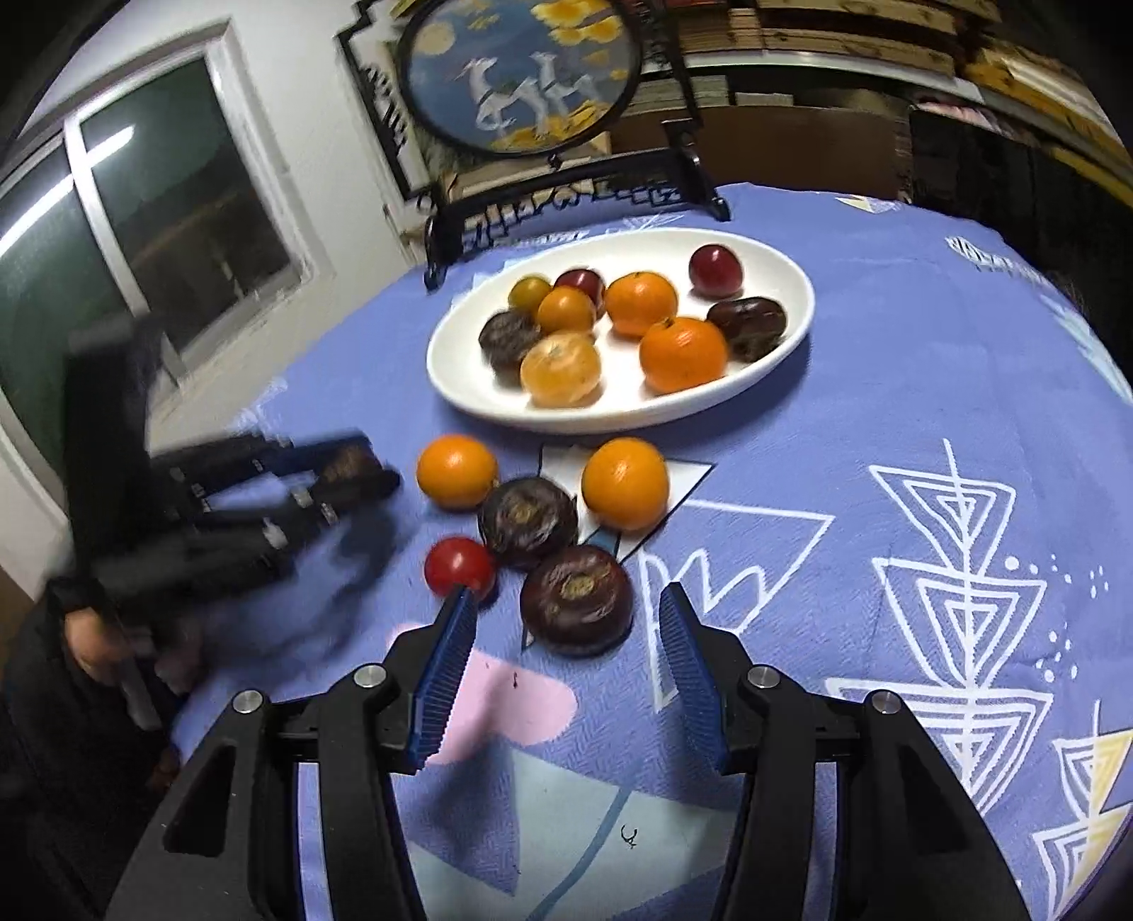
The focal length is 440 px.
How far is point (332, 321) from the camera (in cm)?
121.7
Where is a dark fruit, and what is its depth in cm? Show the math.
Position in the image: (576, 602)
Edges: (527, 629), (628, 578)
Apparent size = sqrt((628 - 527)**2 + (629 - 578)**2) = 113 px
Real size ~ 3.9 cm
Distance from the camera = focal length * real size / apparent size = 440 * 3.9 / 113 = 15.2 cm
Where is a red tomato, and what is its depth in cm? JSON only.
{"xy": [458, 561], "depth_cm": 16.2}
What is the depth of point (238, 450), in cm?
17.3
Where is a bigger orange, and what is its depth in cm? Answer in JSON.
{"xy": [639, 299], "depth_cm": 24.3}
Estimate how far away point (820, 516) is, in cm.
16.0
